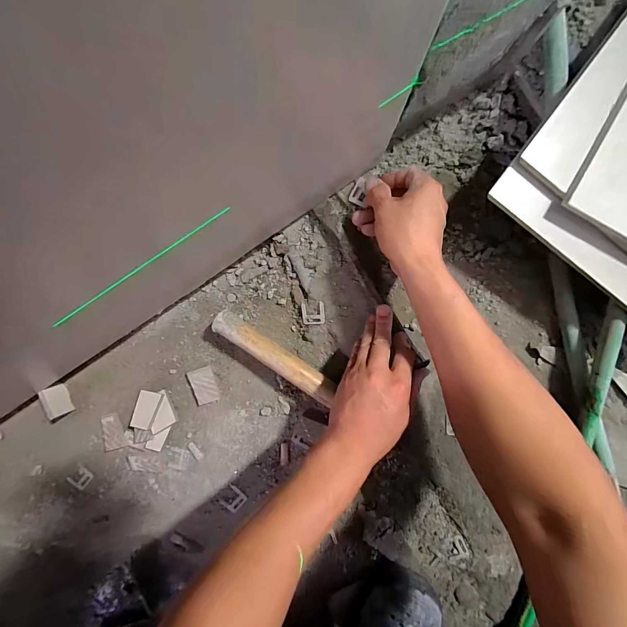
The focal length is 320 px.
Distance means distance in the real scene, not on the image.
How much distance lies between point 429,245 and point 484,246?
0.429ft

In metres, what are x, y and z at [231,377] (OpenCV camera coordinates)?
(-0.115, 0.090, 0.453)

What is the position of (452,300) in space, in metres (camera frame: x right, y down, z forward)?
(0.124, -0.012, 0.289)

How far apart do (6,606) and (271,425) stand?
1.634 feet

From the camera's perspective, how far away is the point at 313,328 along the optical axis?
0.435 metres

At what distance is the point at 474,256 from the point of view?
39.8 centimetres

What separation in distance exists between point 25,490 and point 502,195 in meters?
0.711

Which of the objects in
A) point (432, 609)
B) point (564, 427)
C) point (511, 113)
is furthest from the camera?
point (432, 609)

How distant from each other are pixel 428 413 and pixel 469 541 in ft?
0.624

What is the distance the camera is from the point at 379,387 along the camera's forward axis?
319mm

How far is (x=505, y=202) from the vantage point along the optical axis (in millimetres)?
319

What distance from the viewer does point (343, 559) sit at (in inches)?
18.20

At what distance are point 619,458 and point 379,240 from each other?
0.408 m

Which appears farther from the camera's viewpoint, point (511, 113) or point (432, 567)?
point (432, 567)

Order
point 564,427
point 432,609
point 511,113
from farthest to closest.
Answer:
point 432,609 > point 511,113 > point 564,427

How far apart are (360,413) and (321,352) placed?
0.133m

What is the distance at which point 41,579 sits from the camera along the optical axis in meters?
0.486

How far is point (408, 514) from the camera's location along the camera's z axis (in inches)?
17.93

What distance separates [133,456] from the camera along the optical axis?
17.72 inches

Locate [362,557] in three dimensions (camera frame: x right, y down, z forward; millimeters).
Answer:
(70, 349, 461)

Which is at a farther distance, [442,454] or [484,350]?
[442,454]

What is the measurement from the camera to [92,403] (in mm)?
456

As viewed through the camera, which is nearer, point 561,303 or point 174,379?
point 561,303
